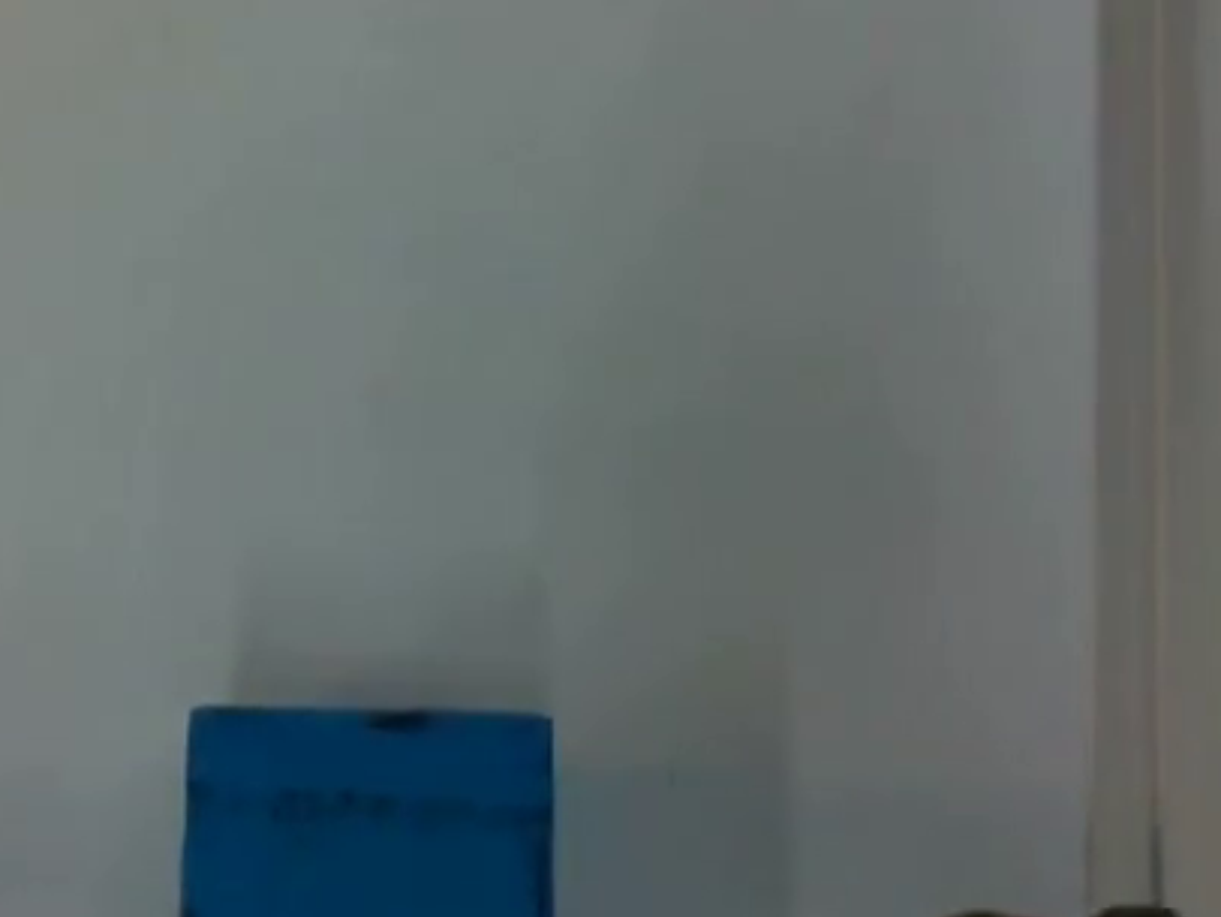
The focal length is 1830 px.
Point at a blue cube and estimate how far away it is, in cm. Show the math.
Location: (371, 900)
Edges: (181, 895), (550, 907)
Span in pixels = √((550 - 181)² + (907 - 895)²) = 369 px
Actual span ≈ 5.0 cm
Distance from the camera = focal length · actual span / span in pixels = 1830 · 5.0 / 369 = 24.8 cm
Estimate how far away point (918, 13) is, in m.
0.328
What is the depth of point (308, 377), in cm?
32.1
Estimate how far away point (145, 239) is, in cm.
33.0
